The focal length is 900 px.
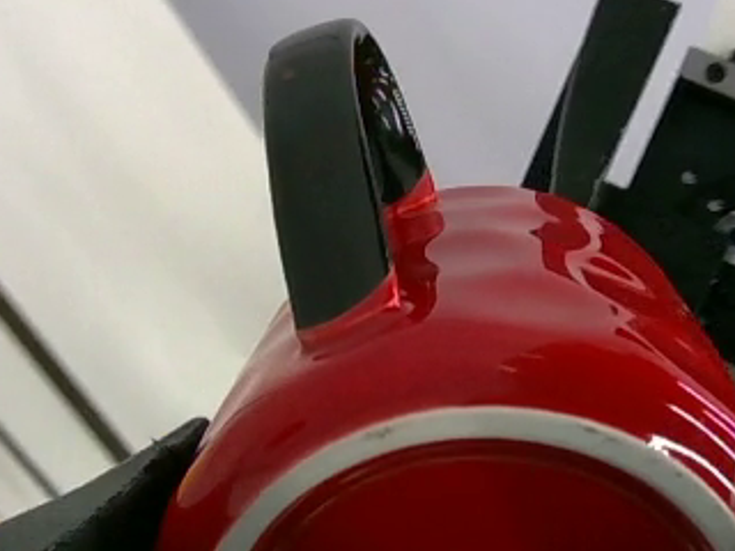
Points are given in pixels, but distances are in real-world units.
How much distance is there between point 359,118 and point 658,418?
0.053 metres

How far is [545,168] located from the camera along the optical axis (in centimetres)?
24.5

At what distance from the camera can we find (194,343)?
0.568m

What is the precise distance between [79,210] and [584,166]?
1.281 feet

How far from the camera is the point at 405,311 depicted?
0.337 ft

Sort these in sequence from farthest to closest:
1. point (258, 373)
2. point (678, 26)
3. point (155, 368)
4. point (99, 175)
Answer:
1. point (678, 26)
2. point (99, 175)
3. point (155, 368)
4. point (258, 373)

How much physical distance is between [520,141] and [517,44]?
0.254ft

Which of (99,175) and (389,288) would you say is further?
(99,175)

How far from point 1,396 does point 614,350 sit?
16.15 inches

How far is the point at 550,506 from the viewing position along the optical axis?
0.305 feet

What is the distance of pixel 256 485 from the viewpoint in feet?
0.311

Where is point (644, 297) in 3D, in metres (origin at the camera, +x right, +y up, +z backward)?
(0.037, -0.003, -0.116)

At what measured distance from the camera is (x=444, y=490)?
0.307ft

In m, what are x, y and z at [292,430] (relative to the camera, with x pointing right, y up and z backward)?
(-0.008, -0.016, -0.095)

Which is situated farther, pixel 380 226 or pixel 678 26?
pixel 678 26

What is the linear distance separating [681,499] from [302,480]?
1.55 inches

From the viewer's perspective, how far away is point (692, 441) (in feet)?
0.295

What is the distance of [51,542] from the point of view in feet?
0.317

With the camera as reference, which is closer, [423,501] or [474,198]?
[423,501]

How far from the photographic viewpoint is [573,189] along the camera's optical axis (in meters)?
0.217

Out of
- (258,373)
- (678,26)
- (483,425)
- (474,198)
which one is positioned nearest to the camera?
(483,425)

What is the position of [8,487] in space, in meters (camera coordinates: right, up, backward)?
(-0.163, -0.098, -0.430)
